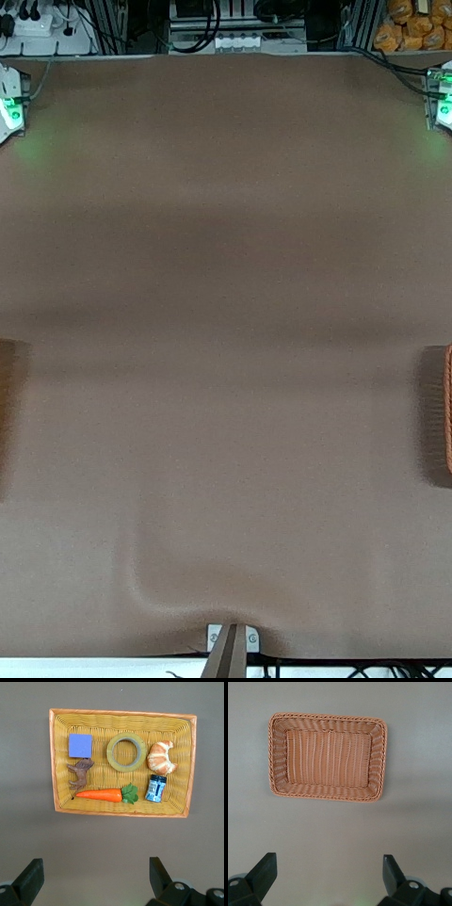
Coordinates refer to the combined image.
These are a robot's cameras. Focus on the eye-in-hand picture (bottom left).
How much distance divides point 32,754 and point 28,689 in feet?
0.618

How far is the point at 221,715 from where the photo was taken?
540 millimetres

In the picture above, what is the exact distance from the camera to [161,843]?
612 mm

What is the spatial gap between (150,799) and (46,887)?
0.480 meters

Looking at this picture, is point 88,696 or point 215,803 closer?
point 88,696

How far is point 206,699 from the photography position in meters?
0.532

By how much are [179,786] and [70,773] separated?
33.6 centimetres

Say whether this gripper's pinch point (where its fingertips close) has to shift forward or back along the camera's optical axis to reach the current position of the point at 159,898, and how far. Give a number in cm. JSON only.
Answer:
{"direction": "back", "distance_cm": 7.3}

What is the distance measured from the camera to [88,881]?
0.632 metres

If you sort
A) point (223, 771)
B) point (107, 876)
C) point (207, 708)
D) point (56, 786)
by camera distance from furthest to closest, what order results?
point (107, 876) > point (223, 771) > point (207, 708) > point (56, 786)

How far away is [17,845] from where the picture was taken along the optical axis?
0.606 meters

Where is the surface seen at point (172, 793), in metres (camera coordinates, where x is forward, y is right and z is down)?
(0.574, 0.190, -0.002)

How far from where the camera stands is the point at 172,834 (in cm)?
60.7

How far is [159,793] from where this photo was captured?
1.755 ft

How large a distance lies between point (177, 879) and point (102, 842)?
299 mm

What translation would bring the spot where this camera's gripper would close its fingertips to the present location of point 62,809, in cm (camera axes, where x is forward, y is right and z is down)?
(35.6, -12.9, -1.7)

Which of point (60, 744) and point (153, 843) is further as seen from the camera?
point (153, 843)

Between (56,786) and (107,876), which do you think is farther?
(107,876)

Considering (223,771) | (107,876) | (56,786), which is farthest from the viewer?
(107,876)

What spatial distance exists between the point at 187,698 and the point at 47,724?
16.50 inches

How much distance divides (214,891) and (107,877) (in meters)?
0.588

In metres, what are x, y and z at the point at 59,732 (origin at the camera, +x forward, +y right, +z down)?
(0.497, -0.145, -0.170)

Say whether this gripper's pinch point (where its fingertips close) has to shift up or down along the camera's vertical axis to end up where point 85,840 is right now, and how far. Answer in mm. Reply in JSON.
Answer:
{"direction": "down", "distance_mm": 97}

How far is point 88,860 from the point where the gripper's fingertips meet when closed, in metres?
0.489

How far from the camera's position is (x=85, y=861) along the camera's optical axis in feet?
2.031

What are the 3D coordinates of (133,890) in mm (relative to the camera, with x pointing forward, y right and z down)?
(641, 77, 343)

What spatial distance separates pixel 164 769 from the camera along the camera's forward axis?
0.520 meters
